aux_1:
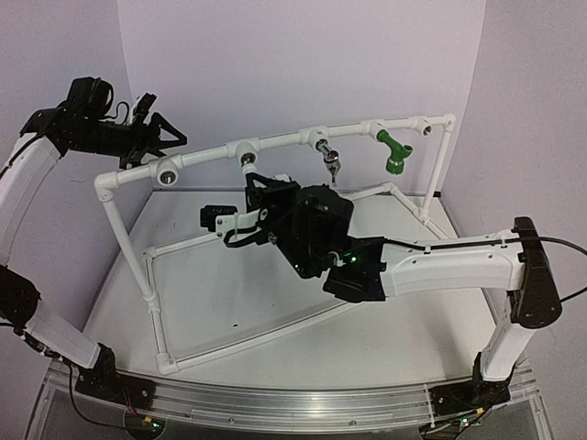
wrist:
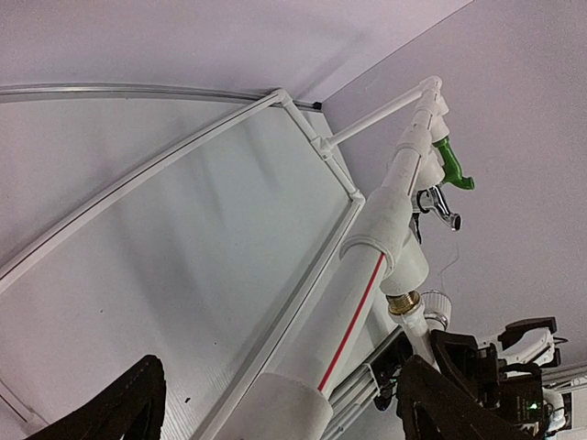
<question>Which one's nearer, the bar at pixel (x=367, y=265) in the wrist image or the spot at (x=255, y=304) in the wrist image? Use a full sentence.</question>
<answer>Between the bar at pixel (x=367, y=265) in the wrist image and the spot at (x=255, y=304) in the wrist image, the one that comes first in depth is the bar at pixel (x=367, y=265) in the wrist image.</answer>
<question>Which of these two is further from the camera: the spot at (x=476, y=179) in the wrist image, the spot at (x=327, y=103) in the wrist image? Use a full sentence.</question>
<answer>Of the pair the spot at (x=476, y=179) in the wrist image and the spot at (x=327, y=103) in the wrist image, the one farther out is the spot at (x=327, y=103) in the wrist image.</answer>
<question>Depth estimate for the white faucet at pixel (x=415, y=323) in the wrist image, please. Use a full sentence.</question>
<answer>Looking through the camera, the white faucet at pixel (x=415, y=323) in the wrist image is about 209 millimeters away.</answer>
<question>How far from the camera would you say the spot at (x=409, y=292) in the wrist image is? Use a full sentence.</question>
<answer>The z-distance from the camera to the spot at (x=409, y=292) in the wrist image is 201 millimeters.</answer>
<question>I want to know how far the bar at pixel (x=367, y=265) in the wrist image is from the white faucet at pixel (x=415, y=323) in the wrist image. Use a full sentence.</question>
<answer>Measured in 3D, the distance from the bar at pixel (x=367, y=265) in the wrist image to the white faucet at pixel (x=415, y=323) in the wrist image is 89 millimeters.</answer>
